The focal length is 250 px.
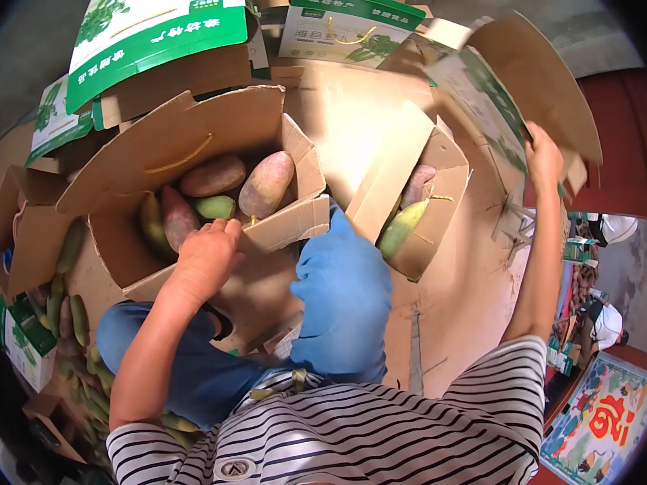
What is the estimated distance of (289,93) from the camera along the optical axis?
2.259 feet

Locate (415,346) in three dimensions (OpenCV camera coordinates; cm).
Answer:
(37.9, 41.8, 90.4)

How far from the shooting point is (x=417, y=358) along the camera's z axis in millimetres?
917

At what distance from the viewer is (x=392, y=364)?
2.891 ft

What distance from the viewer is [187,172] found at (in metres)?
0.402

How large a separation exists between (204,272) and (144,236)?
292 mm

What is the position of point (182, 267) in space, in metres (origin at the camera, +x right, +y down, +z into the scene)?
(-0.167, 0.029, 0.261)

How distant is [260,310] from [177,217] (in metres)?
0.397

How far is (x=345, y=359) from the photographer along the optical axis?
0.318m

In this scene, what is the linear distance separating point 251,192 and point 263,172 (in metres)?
0.052

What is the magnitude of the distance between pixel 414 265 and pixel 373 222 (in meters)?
0.170

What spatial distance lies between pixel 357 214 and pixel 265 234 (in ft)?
0.633

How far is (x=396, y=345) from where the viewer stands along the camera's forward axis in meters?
0.873

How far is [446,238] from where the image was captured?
2.838ft

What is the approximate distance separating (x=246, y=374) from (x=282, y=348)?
16.4cm

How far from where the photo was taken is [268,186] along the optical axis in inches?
17.34

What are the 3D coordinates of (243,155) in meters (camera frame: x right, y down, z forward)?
(-0.157, -0.173, 0.454)

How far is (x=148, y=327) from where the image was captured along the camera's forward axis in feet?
0.720
